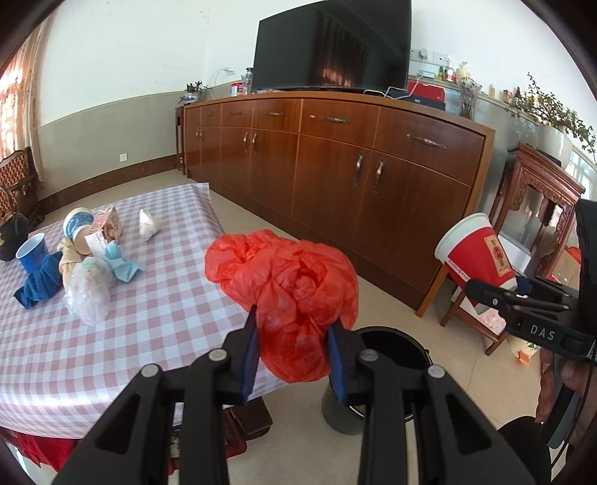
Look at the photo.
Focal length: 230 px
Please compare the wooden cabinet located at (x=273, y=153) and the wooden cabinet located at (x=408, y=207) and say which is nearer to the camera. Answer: the wooden cabinet located at (x=408, y=207)
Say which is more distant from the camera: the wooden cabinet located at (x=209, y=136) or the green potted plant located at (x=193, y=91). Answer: the green potted plant
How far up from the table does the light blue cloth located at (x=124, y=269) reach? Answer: approx. 49 millimetres
